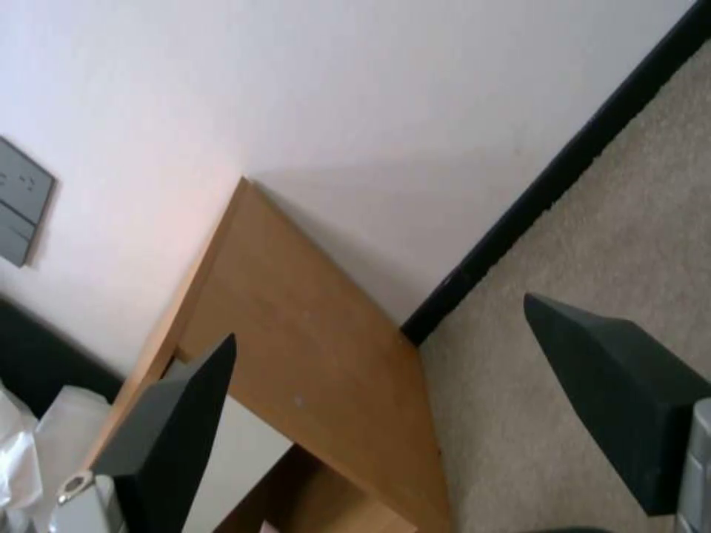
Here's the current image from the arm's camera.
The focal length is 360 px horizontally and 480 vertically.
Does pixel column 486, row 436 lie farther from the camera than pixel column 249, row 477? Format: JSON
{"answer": true}
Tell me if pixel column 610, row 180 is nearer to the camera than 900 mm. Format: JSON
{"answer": true}
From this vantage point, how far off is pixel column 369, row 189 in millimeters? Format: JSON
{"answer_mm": 622}
